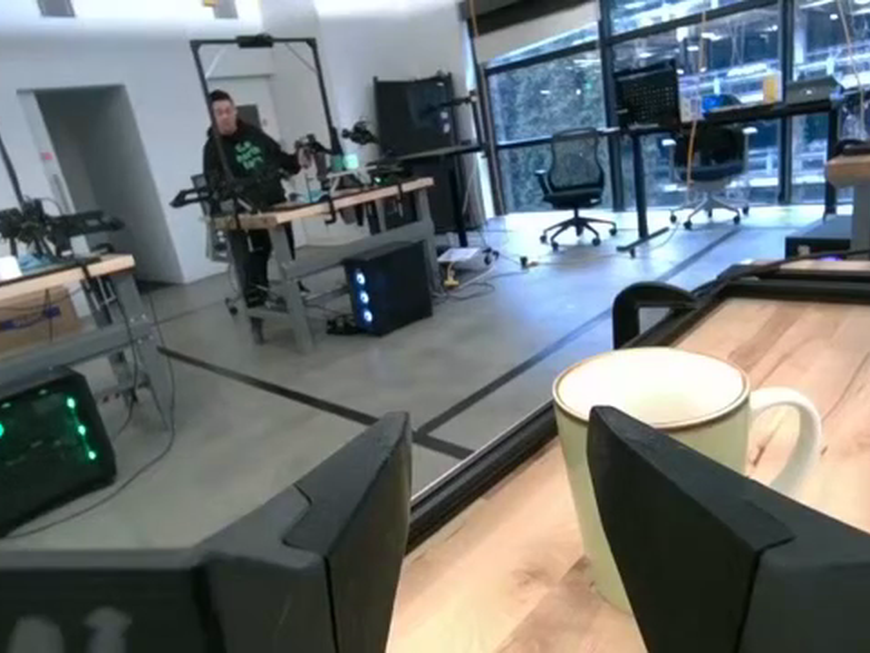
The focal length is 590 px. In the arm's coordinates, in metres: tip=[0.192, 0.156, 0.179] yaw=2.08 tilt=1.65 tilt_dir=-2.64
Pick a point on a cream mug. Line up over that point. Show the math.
Cream mug: pixel (676, 389)
Going straight down, the gripper lands: below the image
Offset right in the image ≈ 0.093 m
Offset up in the image ≈ 0.165 m
Image right, in the arm's axes = (cos(yaw), sin(yaw)) = (cos(2.08), sin(2.08)) = (-0.487, 0.873)
Image up, in the arm's axes = (-sin(yaw), cos(yaw)) = (-0.873, -0.487)
Move = offset right × image right + offset up × image up = 0.093 × (-0.487, 0.873) + 0.165 × (-0.873, -0.487) = (-0.189, 0.001) m
Goal = tip + move = (0.192, 0.156) + (-0.189, 0.001) = (0.003, 0.157) m
Distance to move = √((-0.189)² + 0.001²) = 0.189 m
Lined up to begin with (within 0.02 m)? 0.189 ≥ 0.02, so no
